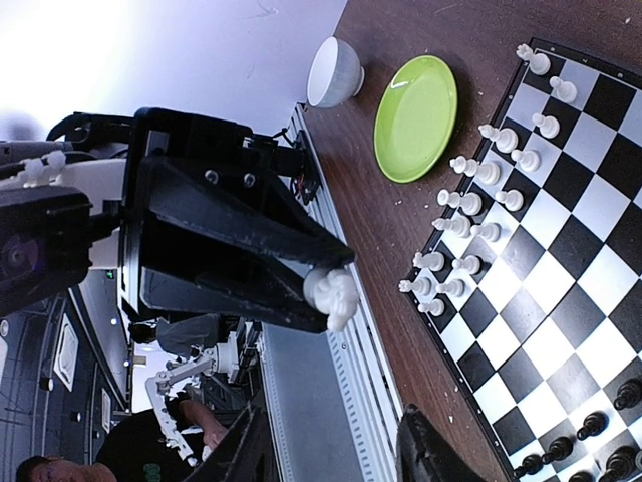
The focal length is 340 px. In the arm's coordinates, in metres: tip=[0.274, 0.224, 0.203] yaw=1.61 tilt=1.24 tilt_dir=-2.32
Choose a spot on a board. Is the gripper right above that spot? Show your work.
Board: at (540, 338)
Going straight down, the gripper lands at: (583, 358)
Offset right in the picture ≈ -0.032 m
Offset up in the picture ≈ 0.017 m
Picture right, in the arm's axes = (cos(yaw), sin(yaw)) = (cos(1.61), sin(1.61)) = (-0.039, 0.999)
Picture up, in the arm's axes = (-sin(yaw), cos(yaw)) = (-0.999, -0.039)
Move = offset right × picture right + offset up × picture up = -0.032 × (-0.039, 0.999) + 0.017 × (-0.999, -0.039) = (-0.016, -0.033) m
Target = tip + move = (0.274, 0.224) + (-0.016, -0.033) = (0.258, 0.191) m
Length of the move = √((-0.016)² + (-0.033)²) = 0.037 m
Lined up (within 0.02 m)? 0.037 ≥ 0.02, so no
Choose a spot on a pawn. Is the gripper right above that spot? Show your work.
Pawn: at (527, 160)
Going straight down, the gripper lands at: (583, 358)
Offset right in the picture ≈ -0.009 m
Offset up in the picture ≈ 0.139 m
Picture right, in the arm's axes = (cos(yaw), sin(yaw)) = (cos(1.61), sin(1.61)) = (-0.039, 0.999)
Picture up, in the arm's axes = (-sin(yaw), cos(yaw)) = (-0.999, -0.039)
Move = offset right × picture right + offset up × picture up = -0.009 × (-0.039, 0.999) + 0.139 × (-0.999, -0.039) = (-0.139, -0.014) m
Target = tip + move = (0.274, 0.224) + (-0.139, -0.014) = (0.135, 0.210) m
Length of the move = √((-0.139)² + (-0.014)²) = 0.140 m
Lined up (within 0.02 m)? 0.140 ≥ 0.02, so no
